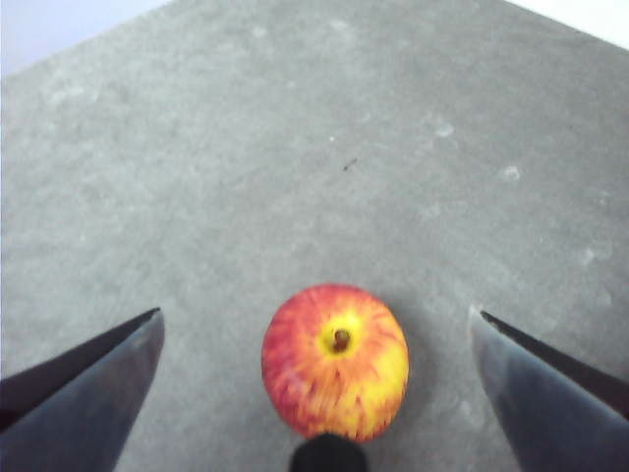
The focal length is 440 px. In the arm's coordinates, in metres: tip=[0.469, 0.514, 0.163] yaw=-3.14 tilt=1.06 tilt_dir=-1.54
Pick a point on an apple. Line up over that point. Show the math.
Apple: pixel (335, 359)
Going straight down, the gripper lands at: (325, 400)
Error right in the picture ≈ 0.004 m
Error up in the picture ≈ 0.015 m
Picture right, in the arm's axes = (cos(yaw), sin(yaw)) = (cos(-3.14), sin(-3.14)) = (-1.000, -0.002)
Picture up, in the arm's axes = (-sin(yaw), cos(yaw)) = (0.002, -1.000)
Move = error right * picture right + error up * picture up = 0.004 * (-1.000, -0.002) + 0.015 * (0.002, -1.000) = (-0.004, -0.015) m
Goal = tip + move = (0.469, 0.514) + (-0.004, -0.015) = (0.465, 0.499) m
Distance to move = sqrt((-0.004)^2 + (-0.015)^2) = 0.016 m
Lined up before moving (within 0.02 m)? 0.016 < 0.02, so yes
